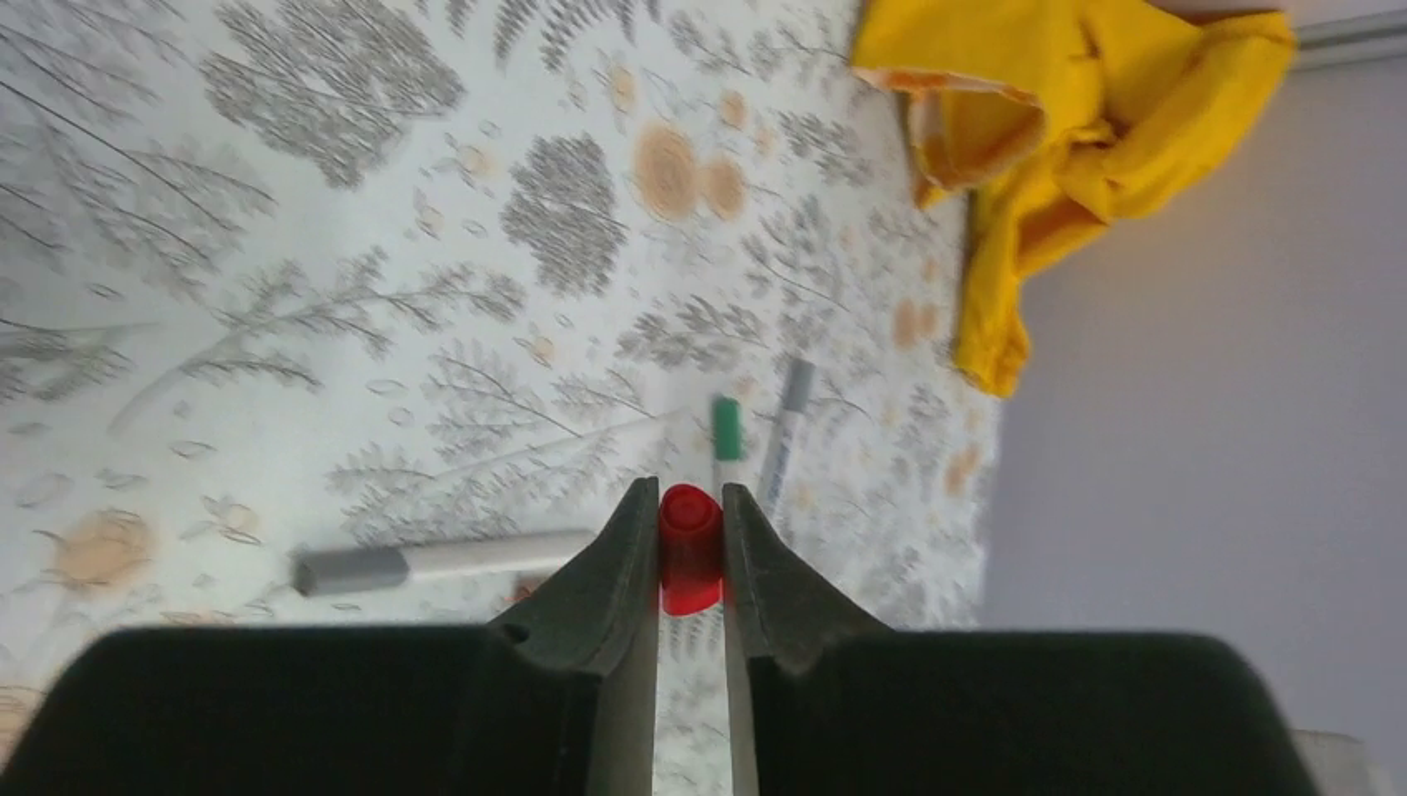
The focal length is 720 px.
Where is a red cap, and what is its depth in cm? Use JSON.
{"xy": [691, 514], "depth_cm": 11.8}
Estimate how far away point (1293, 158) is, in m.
0.603
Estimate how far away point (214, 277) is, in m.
0.191
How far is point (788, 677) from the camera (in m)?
0.045
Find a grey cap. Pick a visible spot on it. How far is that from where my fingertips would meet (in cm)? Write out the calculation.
Where the fingertips would meet: at (696, 495), depth ≈ 14.9 cm
Grey cap: at (349, 571), depth ≈ 22.5 cm
Forward = object depth - fingertip depth = 22.5 - 14.9 = 7.6 cm
Right of the fingertips ≈ -11.2 cm
Down from the fingertips ≈ 3.4 cm
Straight-line distance = √(forward² + right² + down²) = √(7.6² + (-11.2)² + 3.4²) = 14.0 cm
